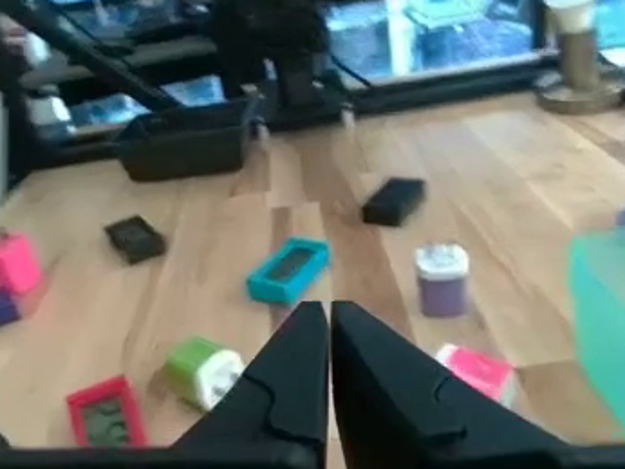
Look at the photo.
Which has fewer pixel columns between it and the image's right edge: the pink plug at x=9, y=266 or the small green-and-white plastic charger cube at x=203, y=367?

the small green-and-white plastic charger cube

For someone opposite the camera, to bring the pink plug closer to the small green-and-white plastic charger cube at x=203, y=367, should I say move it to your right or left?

left

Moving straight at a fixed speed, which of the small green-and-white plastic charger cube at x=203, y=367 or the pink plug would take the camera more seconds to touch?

the pink plug

